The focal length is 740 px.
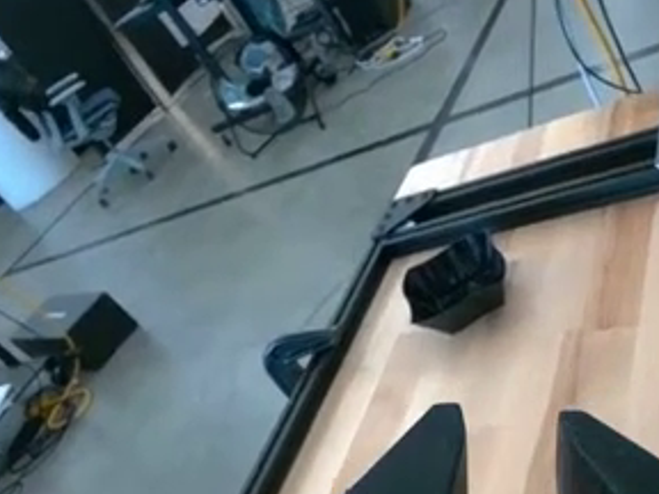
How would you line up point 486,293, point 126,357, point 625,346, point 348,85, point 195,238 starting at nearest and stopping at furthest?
1. point 625,346
2. point 486,293
3. point 126,357
4. point 195,238
5. point 348,85

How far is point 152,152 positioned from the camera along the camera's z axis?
5294 millimetres

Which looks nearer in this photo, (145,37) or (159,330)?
(159,330)

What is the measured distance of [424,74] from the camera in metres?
3.75

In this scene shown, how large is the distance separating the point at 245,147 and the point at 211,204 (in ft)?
1.88

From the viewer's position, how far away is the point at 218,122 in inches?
200.29

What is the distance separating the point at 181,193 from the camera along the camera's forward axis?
4.46 meters

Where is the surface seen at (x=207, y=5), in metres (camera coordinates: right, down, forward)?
(-0.685, -1.393, 4.605)

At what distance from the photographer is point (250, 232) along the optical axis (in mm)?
3431

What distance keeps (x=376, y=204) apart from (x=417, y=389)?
2.36 meters

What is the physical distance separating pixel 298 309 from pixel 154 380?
0.64 meters

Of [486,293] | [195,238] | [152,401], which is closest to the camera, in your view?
[486,293]

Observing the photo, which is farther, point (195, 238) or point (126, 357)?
point (195, 238)

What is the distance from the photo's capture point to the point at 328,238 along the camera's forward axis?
2.93m

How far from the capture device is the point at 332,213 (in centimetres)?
308.8

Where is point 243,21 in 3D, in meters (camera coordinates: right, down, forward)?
(-0.445, -1.222, 4.290)

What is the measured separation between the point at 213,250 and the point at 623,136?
9.738 ft

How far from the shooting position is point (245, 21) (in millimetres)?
4272

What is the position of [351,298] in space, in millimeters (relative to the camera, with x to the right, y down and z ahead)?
(22, 50, 707)

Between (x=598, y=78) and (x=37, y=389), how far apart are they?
2.64m

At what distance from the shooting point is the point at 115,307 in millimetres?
3305

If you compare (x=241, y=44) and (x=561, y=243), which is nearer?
(x=561, y=243)

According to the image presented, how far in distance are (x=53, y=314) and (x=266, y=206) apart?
103.0 centimetres
